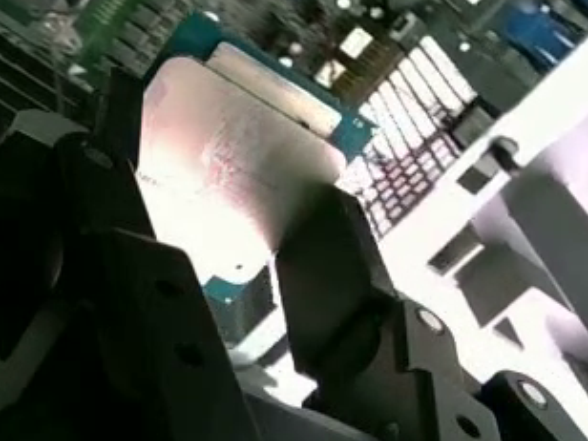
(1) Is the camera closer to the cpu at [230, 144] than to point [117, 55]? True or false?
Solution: True.
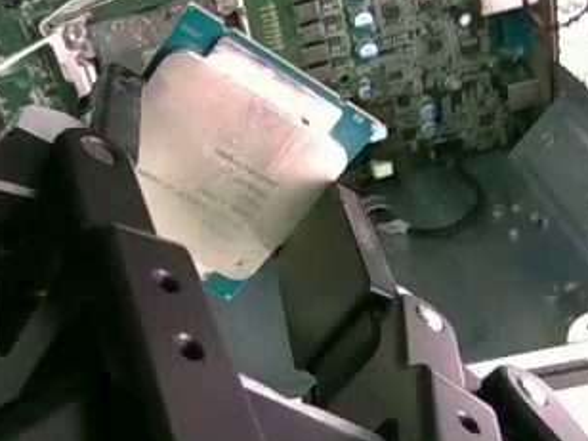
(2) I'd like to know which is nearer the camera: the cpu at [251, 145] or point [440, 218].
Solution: cpu at [251, 145]
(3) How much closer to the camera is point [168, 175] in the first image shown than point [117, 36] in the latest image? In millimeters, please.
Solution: 189
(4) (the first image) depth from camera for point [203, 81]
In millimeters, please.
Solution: 142
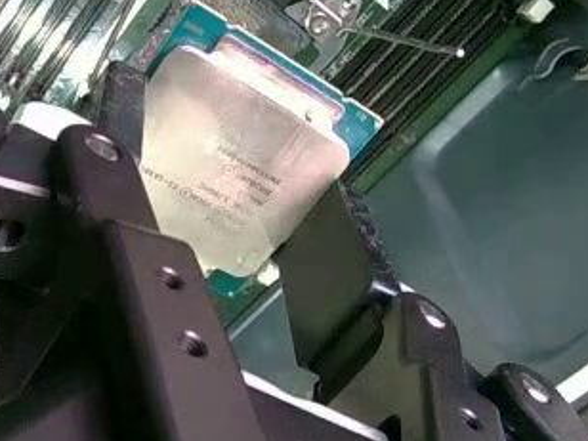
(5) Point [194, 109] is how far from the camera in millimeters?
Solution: 146
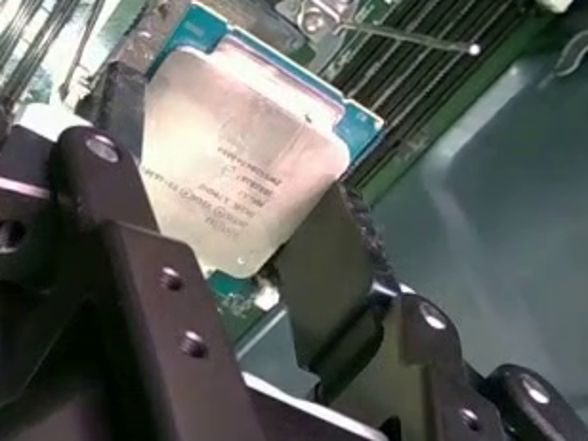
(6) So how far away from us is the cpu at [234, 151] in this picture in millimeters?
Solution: 152
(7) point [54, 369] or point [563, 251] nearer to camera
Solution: point [54, 369]
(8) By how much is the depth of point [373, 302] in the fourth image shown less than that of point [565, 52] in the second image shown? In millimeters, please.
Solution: 191
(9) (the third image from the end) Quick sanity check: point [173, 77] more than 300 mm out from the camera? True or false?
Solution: False.
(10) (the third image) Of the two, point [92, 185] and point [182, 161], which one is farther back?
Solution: point [182, 161]
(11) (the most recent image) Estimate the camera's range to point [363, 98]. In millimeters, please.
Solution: 276
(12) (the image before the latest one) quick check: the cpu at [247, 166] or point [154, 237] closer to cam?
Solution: point [154, 237]
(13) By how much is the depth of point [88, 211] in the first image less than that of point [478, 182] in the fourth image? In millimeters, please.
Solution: 172
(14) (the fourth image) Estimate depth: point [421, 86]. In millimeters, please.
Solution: 276
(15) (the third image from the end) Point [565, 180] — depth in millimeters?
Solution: 304
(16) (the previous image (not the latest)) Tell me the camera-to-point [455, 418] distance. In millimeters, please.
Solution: 100
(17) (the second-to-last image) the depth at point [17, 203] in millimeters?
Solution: 102
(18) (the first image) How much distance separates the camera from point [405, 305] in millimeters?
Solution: 128
